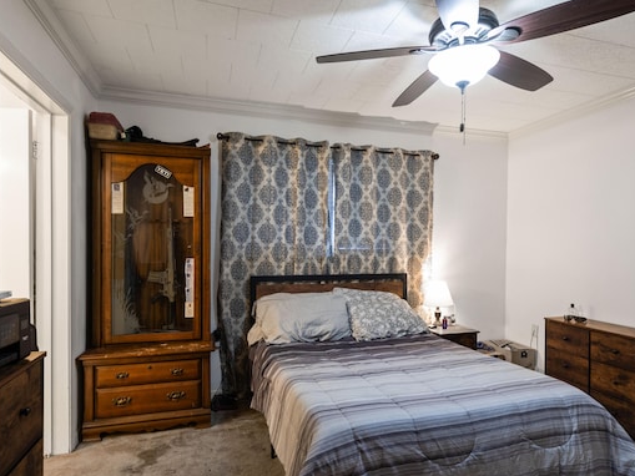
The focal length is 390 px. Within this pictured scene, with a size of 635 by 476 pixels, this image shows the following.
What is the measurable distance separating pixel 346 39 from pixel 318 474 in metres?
2.27

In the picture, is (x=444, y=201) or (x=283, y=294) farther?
(x=444, y=201)

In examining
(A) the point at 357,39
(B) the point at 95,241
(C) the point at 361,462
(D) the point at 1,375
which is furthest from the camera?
(B) the point at 95,241

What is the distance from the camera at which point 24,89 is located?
2104 mm

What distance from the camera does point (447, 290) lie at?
366 centimetres

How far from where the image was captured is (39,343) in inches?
98.1

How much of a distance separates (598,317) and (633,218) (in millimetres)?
879

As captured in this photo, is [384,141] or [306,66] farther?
[384,141]

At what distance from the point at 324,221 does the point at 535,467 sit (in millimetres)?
2513

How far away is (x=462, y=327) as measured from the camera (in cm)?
378

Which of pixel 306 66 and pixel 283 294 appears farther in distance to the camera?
pixel 283 294

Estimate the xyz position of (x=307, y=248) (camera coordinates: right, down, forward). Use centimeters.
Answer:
(-9, 10, 363)

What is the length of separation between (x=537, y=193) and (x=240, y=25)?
3261mm

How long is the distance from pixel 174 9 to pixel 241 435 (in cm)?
272

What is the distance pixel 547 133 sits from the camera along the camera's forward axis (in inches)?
150

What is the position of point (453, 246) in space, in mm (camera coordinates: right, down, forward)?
(1473, 91, 4141)

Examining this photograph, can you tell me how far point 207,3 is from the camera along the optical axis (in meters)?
2.04

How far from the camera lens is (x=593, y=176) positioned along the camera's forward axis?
3.31 metres

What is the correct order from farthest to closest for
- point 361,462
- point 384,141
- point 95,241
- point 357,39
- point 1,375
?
point 384,141 → point 95,241 → point 357,39 → point 361,462 → point 1,375

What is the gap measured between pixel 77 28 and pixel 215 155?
4.42ft

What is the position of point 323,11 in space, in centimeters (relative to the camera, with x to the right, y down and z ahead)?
(4, -119, 208)

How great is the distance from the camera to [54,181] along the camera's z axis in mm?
2522

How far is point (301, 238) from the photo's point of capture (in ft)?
11.9
